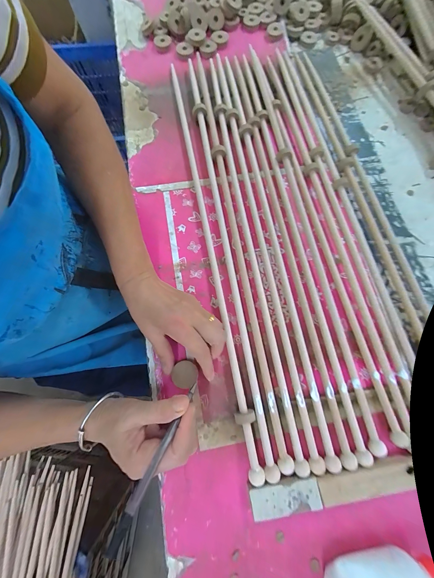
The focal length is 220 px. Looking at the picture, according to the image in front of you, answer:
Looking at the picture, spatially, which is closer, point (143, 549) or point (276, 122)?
point (276, 122)

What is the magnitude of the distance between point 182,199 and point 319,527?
486mm

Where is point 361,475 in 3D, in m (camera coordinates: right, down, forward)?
(0.170, 0.221, 0.256)

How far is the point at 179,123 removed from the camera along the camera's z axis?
0.393 meters

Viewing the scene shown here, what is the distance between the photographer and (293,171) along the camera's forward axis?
1.189 ft

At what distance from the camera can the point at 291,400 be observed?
0.951ft

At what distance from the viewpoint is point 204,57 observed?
17.09 inches

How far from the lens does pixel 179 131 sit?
0.391 metres

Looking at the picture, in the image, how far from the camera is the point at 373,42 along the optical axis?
1.383 feet

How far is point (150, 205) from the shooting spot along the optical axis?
0.361 meters

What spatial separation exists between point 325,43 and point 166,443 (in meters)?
0.759

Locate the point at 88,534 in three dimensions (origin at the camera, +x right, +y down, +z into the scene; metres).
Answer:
(-0.292, 0.557, 0.490)

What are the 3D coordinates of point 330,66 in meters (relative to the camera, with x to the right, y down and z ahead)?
(0.227, -0.449, 0.434)

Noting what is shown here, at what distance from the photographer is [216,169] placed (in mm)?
368

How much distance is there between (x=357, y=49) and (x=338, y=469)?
2.422ft

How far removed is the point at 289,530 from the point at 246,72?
2.380 ft

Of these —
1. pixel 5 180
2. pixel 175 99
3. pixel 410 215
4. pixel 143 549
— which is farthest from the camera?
pixel 143 549

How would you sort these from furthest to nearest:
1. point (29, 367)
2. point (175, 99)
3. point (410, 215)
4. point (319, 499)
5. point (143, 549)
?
point (143, 549), point (175, 99), point (410, 215), point (29, 367), point (319, 499)

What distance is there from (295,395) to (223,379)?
0.096m

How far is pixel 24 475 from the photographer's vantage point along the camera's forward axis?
0.437 m

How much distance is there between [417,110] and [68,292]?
675 mm

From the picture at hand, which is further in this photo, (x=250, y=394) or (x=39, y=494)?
(x=39, y=494)

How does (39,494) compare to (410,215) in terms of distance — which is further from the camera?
(39,494)
